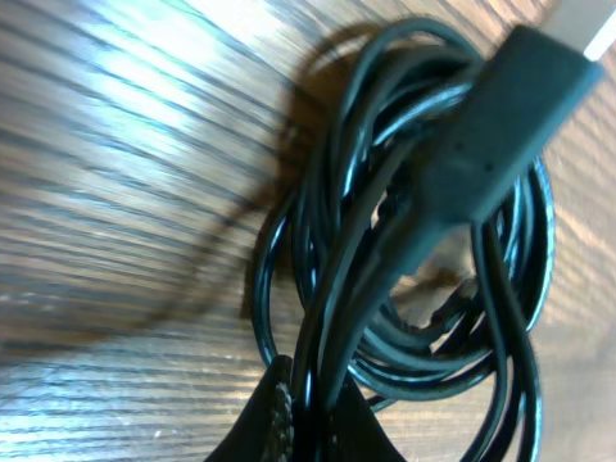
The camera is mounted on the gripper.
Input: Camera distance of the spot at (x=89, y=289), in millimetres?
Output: Estimated at 88mm.
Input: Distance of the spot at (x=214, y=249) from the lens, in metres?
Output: Close to 0.101m.
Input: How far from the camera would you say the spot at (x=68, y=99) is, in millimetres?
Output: Looks like 76mm.
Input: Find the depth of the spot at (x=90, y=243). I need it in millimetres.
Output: The spot at (x=90, y=243) sits about 85mm away.
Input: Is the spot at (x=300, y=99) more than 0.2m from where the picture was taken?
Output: No.
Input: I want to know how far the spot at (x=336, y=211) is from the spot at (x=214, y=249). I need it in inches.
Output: Best guess: 1.2in.
